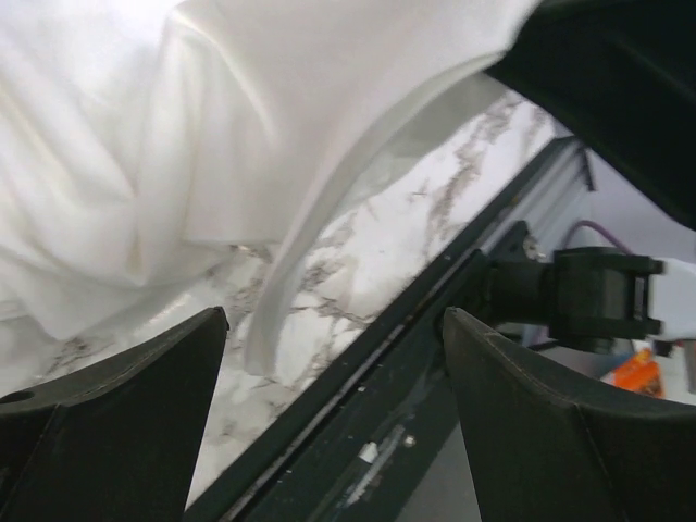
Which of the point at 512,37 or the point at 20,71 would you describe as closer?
the point at 512,37

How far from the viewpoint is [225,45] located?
7.53 inches

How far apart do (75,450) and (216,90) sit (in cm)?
16.7

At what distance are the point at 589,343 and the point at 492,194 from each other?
7.31 inches

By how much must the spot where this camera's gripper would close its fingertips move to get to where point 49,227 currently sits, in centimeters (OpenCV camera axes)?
(-11.7, -3.4, 2.4)

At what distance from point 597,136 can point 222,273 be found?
20.4cm

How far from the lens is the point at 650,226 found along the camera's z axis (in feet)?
2.006

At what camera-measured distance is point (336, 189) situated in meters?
0.121

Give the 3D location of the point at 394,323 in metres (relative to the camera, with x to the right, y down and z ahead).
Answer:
(0.037, 0.049, 0.361)

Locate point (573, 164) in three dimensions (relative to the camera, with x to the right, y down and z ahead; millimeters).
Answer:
(320, -146, 607)

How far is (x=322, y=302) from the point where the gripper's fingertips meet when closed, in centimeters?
15.9

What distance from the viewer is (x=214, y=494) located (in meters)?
0.258

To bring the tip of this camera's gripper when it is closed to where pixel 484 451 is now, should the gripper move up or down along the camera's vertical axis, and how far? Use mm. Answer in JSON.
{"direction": "down", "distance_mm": 28}

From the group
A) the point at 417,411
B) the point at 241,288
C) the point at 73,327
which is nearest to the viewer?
the point at 73,327

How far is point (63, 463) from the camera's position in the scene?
0.068 m

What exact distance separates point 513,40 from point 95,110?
195mm

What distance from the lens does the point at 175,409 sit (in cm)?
10.9

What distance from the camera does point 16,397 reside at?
0.252 feet

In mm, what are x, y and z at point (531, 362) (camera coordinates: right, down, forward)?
(40, 22, 95)

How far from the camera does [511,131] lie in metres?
0.487

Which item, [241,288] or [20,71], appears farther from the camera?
[241,288]

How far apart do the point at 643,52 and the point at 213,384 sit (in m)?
0.150

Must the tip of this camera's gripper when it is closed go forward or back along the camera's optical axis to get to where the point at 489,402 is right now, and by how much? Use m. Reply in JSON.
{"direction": "back", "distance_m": 0.046}

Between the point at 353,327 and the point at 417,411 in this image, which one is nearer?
the point at 353,327

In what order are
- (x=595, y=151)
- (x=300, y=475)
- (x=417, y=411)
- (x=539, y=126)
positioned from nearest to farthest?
(x=595, y=151) < (x=300, y=475) < (x=417, y=411) < (x=539, y=126)

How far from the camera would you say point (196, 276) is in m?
0.243

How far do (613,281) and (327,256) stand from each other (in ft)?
0.750
